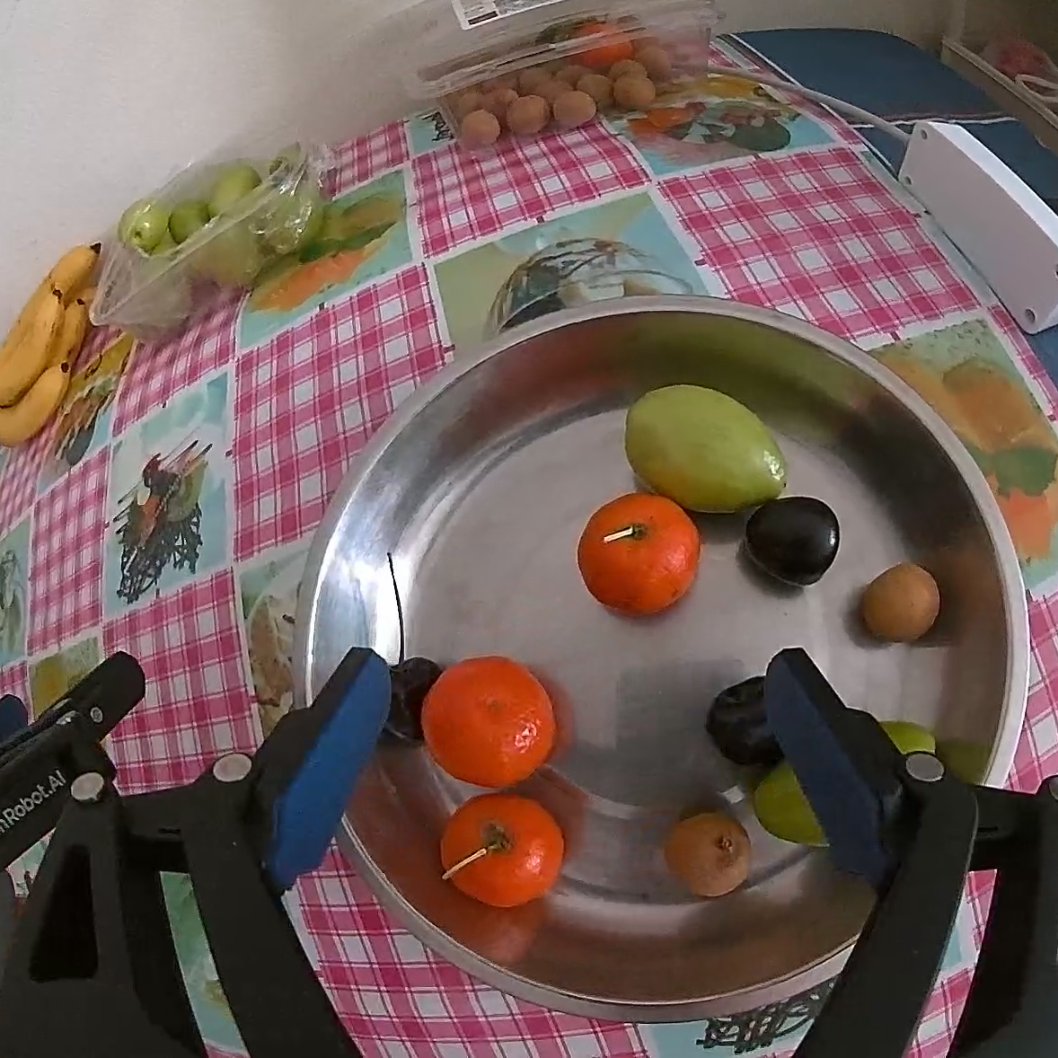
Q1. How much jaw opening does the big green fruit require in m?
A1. 0.048

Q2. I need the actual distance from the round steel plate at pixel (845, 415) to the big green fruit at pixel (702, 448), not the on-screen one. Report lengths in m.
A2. 0.057

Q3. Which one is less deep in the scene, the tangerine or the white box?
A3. tangerine

